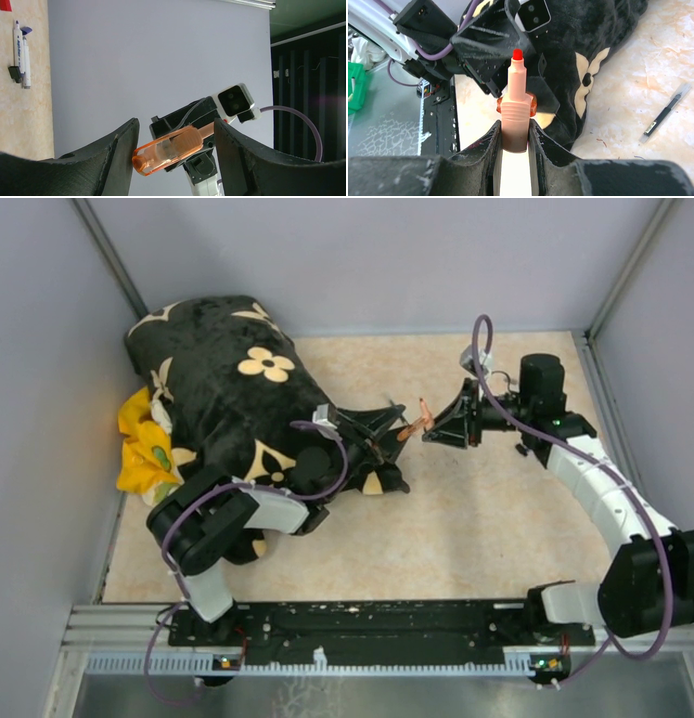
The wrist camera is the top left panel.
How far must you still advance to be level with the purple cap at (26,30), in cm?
28.0
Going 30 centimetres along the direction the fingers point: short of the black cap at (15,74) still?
No.
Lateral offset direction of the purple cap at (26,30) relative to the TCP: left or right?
left
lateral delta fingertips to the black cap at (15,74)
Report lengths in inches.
12.3 to the left
